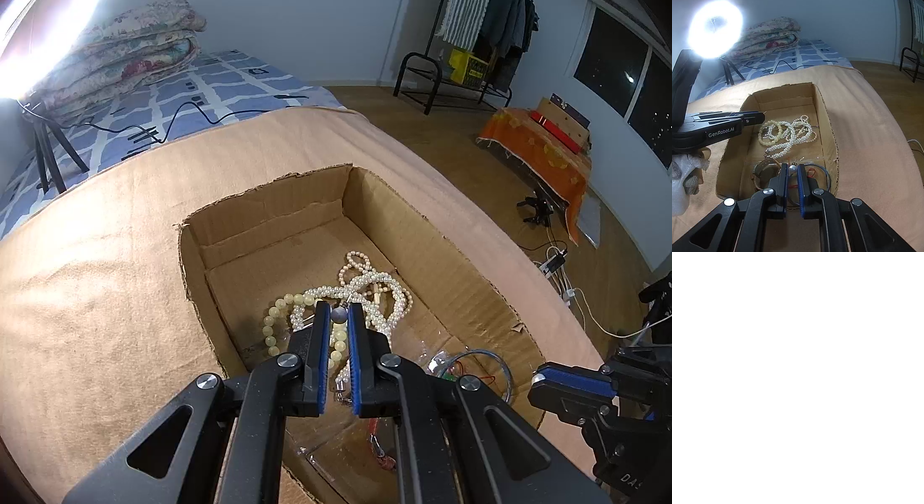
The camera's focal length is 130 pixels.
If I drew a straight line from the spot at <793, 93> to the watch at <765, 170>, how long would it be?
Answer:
around 19.6 cm
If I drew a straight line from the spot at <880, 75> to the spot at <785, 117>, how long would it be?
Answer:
around 140.4 cm
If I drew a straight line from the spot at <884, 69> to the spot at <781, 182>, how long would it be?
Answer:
around 182.2 cm
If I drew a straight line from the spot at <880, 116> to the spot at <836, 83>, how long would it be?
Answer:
around 18.6 cm
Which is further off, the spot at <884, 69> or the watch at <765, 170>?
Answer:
the spot at <884, 69>
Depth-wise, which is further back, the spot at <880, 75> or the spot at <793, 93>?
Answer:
the spot at <880, 75>
